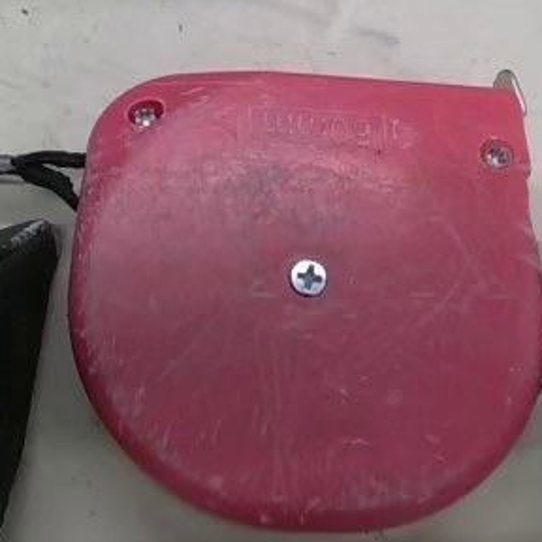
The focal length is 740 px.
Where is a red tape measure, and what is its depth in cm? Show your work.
Pixel: (309, 309)
Opposite edges: (309, 74), (309, 531)
Span in pixels = 531 − 74 = 457 px
Physical span ≈ 5.3 cm
Distance = focal length × physical span ÷ span in pixels = 740 × 5.3 ÷ 457 = 8.6 cm
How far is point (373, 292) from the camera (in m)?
0.082
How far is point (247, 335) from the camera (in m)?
0.079
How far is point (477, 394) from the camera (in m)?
0.079
